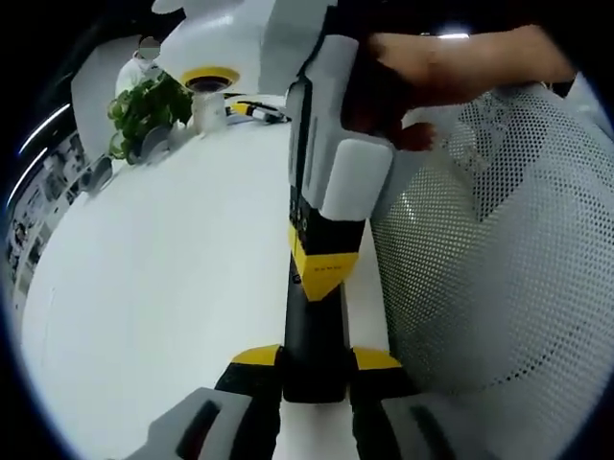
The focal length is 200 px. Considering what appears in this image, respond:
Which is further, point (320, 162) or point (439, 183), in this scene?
point (439, 183)

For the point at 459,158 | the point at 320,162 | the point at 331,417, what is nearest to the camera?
the point at 320,162

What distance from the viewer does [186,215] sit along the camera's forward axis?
0.216 m

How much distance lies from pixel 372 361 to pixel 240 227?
0.175m

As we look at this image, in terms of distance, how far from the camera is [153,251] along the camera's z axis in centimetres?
17.8

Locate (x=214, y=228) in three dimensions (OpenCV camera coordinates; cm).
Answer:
(-11.3, -1.8, 20.0)

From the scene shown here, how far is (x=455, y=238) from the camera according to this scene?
12.0 centimetres

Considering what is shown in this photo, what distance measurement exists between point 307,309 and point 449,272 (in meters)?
0.102

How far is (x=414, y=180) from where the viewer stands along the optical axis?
6.56 inches

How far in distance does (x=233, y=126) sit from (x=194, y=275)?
47.2cm

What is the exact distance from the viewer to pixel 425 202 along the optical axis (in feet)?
0.500

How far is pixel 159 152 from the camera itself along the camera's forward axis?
1.200ft

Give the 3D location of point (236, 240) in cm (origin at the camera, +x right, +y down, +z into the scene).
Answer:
(-8.0, -0.5, 18.9)

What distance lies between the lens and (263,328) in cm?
13.5

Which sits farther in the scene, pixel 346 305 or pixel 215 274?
pixel 215 274

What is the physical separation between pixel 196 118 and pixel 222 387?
57.9 centimetres

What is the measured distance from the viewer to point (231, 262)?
0.172 metres
